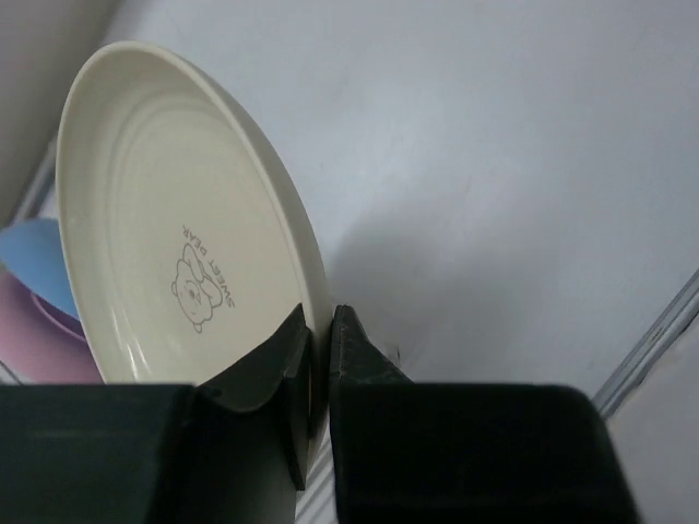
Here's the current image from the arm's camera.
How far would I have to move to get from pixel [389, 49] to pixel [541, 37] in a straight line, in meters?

About 0.155 m

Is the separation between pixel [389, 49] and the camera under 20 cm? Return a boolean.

False

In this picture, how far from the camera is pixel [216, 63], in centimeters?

About 52.8 cm

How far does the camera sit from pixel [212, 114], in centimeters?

About 15.0 cm

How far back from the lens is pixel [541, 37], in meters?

About 0.429 m

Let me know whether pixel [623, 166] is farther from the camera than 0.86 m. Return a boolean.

False

